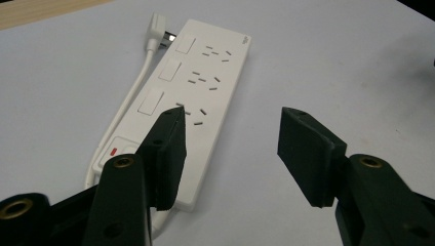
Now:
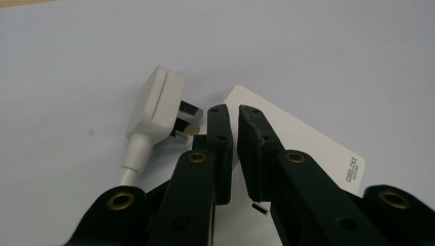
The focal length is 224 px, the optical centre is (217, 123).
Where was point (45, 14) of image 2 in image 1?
[89, 12]
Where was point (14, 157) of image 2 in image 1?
[96, 64]
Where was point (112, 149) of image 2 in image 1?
[138, 57]
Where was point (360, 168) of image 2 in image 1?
[249, 39]
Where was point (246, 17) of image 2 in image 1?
out of view
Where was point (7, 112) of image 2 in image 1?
[86, 50]
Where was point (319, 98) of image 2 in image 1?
[235, 26]
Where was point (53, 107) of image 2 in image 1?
[106, 46]
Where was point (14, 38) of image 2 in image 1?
[78, 23]
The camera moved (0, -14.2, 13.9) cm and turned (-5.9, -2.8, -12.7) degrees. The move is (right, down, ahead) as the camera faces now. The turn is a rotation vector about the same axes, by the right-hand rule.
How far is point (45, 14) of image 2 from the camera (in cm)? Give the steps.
In image 1: (89, 12)
Lens distortion: small
With the camera's turn undone = (89, 12) rotated by (5.9, 2.8, 12.7) degrees = (126, -41)
Parallax in x = 126 - 45 = 81 px
Pixels from centre = 126 - 217 = -91 px
Depth = (focal length × move right - pixels from centre × move ahead) / parallax = (224 × 0 - (-91) × 13.9) / 81 = (0 - (-1264.9)) / 81 = 1264.9 / 81 = 15.6 cm
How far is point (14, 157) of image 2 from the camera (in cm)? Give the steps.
In image 1: (96, 64)
Lens distortion: small
With the camera's turn undone = (96, 64) rotated by (5.9, 2.8, 12.7) degrees = (124, 16)
Parallax in y = 16 - 157 = -141 px
Pixels from centre = 16 - 123 = -107 px
Depth = (focal length × move down - pixels from centre × move ahead) / parallax = (224 × (-14.2) - (-107) × 13.9) / (-141) = (-3180.8 - (-1487.3)) / (-141) = -1693.5 / (-141) = 12.0 cm
